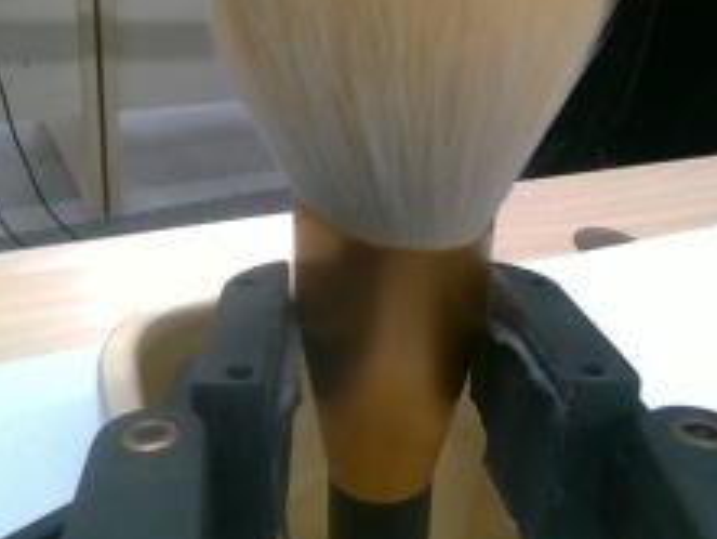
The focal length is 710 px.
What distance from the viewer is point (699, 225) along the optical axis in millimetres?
467

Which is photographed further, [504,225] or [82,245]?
[504,225]

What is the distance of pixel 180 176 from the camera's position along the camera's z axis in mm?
1542

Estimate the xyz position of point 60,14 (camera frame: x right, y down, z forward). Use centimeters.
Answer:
(-51.7, -44.0, 118.8)

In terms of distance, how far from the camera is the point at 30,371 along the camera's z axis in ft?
0.818

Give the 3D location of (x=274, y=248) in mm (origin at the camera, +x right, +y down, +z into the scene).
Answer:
(-45, -11, 369)

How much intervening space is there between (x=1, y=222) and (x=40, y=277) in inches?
45.67

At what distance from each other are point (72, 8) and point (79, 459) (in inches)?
46.11

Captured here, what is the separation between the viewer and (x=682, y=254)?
398 millimetres

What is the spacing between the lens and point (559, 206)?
0.460 meters

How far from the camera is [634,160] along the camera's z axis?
4.762 feet

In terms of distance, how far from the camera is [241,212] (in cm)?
159.2

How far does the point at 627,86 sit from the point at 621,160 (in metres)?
0.159

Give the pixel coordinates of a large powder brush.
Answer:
(394, 358)

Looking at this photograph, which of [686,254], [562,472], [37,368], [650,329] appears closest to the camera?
[562,472]

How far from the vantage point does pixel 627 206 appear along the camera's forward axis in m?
0.475

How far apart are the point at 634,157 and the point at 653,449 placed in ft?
4.923

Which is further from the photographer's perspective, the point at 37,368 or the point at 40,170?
the point at 40,170
